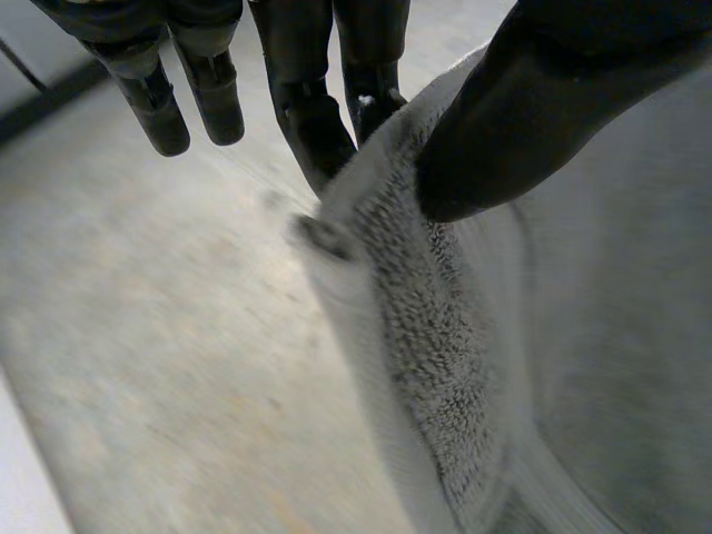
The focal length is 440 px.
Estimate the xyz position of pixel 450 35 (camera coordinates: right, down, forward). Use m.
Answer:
(0.217, -0.550, 1.011)

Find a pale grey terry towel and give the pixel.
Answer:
[445, 335]

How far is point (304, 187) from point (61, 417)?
0.558 metres

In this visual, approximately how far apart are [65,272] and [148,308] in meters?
0.228

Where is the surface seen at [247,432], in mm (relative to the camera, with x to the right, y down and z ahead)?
(-155, 228, 614)

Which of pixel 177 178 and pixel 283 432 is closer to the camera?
pixel 283 432

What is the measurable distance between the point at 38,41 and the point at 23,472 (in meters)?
0.993

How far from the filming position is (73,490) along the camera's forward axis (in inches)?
24.49

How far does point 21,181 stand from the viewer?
3.316ft

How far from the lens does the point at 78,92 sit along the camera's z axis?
1.162m

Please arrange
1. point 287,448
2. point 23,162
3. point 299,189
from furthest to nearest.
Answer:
point 23,162 > point 299,189 > point 287,448

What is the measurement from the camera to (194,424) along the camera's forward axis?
0.638 metres

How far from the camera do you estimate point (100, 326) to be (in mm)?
762

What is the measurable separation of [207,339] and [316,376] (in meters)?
0.200

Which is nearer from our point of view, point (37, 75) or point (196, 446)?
point (196, 446)

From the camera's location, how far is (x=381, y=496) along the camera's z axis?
54.0cm

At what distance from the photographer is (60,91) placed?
111.9 cm

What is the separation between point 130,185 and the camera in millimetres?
935
